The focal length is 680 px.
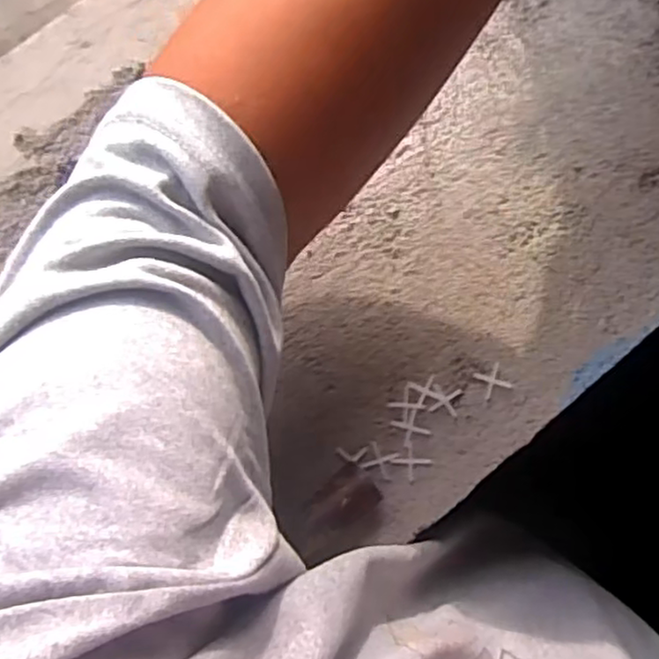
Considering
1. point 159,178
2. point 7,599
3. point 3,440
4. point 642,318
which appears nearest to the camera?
point 7,599

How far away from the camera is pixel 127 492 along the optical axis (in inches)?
7.69

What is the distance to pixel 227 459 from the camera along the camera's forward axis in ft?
0.747

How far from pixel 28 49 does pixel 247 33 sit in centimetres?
23.6

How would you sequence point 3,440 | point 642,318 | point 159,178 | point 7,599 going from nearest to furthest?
point 7,599
point 3,440
point 159,178
point 642,318

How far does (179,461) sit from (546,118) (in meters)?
0.331

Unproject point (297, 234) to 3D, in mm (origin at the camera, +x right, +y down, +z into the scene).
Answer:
(-15, -40, 306)

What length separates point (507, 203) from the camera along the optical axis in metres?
0.422

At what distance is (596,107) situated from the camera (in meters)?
0.441

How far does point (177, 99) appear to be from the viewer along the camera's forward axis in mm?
253

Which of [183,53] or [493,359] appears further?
[493,359]

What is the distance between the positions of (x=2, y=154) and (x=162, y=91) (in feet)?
0.626

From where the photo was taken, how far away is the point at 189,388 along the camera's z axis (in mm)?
223

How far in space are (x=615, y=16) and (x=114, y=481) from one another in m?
0.425

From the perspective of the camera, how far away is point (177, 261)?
24.3cm

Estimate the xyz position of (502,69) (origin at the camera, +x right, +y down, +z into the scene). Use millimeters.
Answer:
(103, -155, 447)

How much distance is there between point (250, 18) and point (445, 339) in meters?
0.207

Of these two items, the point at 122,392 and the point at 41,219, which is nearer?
the point at 122,392

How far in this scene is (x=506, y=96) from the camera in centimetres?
44.1

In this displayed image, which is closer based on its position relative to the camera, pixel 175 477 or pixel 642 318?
pixel 175 477

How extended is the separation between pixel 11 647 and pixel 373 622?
20.5 centimetres

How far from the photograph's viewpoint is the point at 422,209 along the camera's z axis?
16.38 inches

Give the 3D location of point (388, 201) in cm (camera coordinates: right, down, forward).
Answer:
(3.3, -7.3, 41.6)
